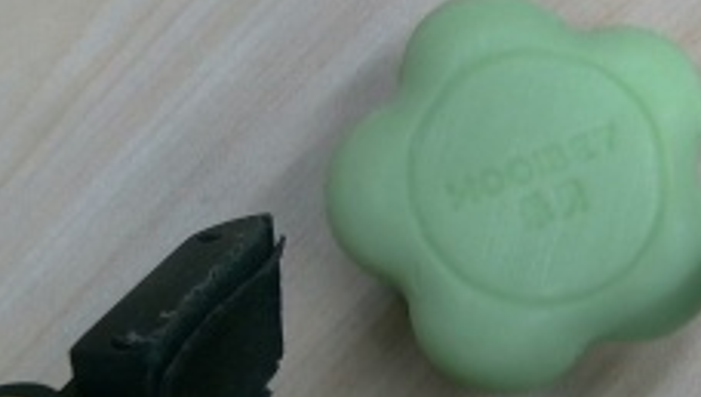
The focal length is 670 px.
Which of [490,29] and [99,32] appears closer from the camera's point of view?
[490,29]

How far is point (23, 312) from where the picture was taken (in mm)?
144

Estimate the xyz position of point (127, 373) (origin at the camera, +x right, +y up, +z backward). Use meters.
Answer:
(-0.021, -0.017, -0.068)

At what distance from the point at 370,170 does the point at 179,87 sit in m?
0.06

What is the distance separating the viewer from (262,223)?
3.62 inches

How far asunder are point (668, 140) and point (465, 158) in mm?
31

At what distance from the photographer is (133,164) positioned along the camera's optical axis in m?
0.14

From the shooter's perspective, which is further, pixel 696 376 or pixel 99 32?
pixel 99 32

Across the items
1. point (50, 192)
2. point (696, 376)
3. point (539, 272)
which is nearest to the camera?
point (539, 272)

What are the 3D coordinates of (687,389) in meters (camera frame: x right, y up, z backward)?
(0.066, -0.038, -0.121)

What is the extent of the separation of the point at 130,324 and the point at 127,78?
0.09 m

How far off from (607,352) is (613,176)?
4.8 cm

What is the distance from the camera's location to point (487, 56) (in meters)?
0.10

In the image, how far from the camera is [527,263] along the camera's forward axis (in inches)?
3.73

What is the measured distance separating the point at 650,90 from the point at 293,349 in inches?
3.25

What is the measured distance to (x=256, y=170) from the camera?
14.1 centimetres

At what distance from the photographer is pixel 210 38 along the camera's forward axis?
14.6 cm

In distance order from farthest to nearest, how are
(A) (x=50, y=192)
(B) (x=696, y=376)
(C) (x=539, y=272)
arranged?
1. (A) (x=50, y=192)
2. (B) (x=696, y=376)
3. (C) (x=539, y=272)

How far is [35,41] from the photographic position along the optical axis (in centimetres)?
15.2

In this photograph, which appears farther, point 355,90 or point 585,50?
point 355,90

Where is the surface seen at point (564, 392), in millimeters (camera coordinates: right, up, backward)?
(42, -38, -125)

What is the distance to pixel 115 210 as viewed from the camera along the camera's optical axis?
0.14 metres

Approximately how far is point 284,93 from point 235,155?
16mm
